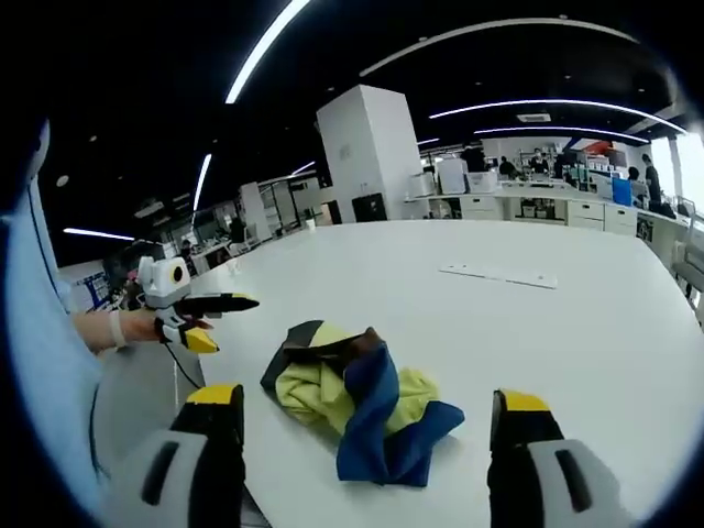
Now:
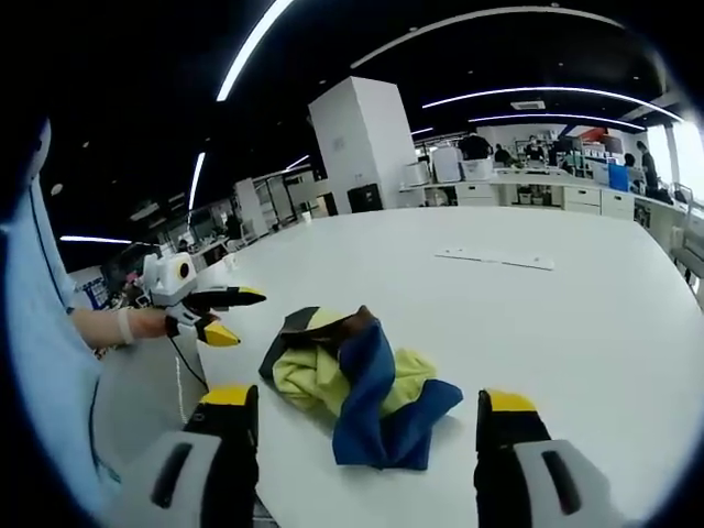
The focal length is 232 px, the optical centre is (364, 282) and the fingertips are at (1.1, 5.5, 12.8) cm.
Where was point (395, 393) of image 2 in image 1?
[399, 413]
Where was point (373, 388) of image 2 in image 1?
[378, 409]
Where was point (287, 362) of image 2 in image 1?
[290, 377]
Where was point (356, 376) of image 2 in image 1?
[362, 397]
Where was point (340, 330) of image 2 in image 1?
[347, 350]
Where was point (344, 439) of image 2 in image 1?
[349, 456]
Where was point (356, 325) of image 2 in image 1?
[364, 346]
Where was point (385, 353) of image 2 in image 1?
[390, 374]
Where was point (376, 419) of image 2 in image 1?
[380, 438]
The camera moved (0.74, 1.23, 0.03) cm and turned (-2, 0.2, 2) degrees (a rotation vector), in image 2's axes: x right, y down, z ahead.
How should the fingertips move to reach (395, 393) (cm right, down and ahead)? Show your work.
Same point in image 1: (399, 413)
Lens distortion: too large to triangulate
Depth by eye ~ 19.7 cm
Right of the camera ~ 2.9 cm
Down from the camera ~ 10.2 cm
From the fingertips = (right, down, depth) - fingertips = (2.9, 10.2, 19.7) - (1.1, 5.5, 12.8) = (1.8, 4.7, 6.9) cm
Between the fingers? no
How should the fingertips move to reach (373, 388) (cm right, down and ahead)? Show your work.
Same point in image 1: (378, 409)
Lens distortion: too large to triangulate
Depth by eye ~ 17.5 cm
Right of the camera ~ 0.7 cm
Down from the camera ~ 8.6 cm
From the fingertips = (right, down, depth) - fingertips = (0.7, 8.6, 17.5) - (1.1, 5.5, 12.8) = (-0.4, 3.1, 4.7) cm
Between the fingers? no
